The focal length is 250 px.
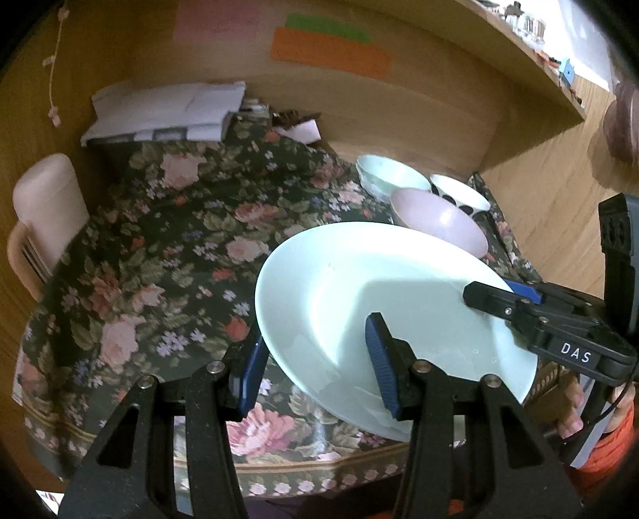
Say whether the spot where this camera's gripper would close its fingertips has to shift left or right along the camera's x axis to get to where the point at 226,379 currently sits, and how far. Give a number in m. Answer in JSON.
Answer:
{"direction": "left", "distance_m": 0.032}

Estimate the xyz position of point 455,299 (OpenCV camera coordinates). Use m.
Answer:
(0.102, 0.031, 0.161)

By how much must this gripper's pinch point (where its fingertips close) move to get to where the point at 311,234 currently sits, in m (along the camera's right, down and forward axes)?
(-0.005, -0.052, 0.047)

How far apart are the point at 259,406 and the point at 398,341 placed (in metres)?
0.13

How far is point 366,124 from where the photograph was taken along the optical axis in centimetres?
41.5

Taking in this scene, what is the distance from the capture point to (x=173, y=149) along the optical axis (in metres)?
0.24

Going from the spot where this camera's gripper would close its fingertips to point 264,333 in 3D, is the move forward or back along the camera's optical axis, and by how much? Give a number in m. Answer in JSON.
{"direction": "back", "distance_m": 0.032}

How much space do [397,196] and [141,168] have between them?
353mm

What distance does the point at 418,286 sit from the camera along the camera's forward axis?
0.563ft

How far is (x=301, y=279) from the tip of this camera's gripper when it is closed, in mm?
31

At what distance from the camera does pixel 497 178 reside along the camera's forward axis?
442mm

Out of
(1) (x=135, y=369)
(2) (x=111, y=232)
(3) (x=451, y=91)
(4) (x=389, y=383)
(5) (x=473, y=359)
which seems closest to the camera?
(4) (x=389, y=383)

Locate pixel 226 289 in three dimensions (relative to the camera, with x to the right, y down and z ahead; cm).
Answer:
(-9.0, 3.1, 22.3)

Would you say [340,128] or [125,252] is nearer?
[125,252]

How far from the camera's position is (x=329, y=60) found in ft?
1.03

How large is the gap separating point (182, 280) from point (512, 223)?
59.6 centimetres

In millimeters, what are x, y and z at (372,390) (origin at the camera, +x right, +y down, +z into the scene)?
(25, 64, 103)

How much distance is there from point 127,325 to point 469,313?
282mm

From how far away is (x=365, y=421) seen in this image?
75 mm

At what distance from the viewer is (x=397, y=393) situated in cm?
6.8

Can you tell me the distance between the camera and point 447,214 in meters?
0.35

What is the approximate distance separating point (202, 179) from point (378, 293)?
0.881 ft

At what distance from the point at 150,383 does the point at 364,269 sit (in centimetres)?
15.1

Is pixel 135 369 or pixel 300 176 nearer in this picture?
pixel 135 369

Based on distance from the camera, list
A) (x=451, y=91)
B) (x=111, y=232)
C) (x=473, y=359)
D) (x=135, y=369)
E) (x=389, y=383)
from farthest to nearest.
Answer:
(x=451, y=91) → (x=111, y=232) → (x=135, y=369) → (x=473, y=359) → (x=389, y=383)

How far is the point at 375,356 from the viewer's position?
0.10 m
